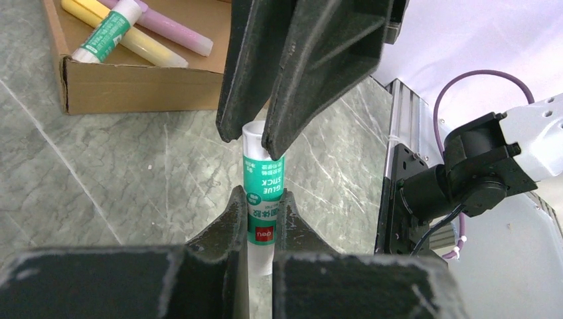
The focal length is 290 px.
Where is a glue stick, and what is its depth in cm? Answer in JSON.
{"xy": [263, 169], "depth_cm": 12.3}
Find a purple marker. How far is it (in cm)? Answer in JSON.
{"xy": [157, 22], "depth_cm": 29.8}
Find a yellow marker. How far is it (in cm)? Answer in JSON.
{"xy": [139, 44], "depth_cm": 27.3}
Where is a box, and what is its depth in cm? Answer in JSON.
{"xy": [122, 86], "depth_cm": 21.9}
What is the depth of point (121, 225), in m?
0.210
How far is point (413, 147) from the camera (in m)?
0.486
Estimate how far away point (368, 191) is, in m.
0.375
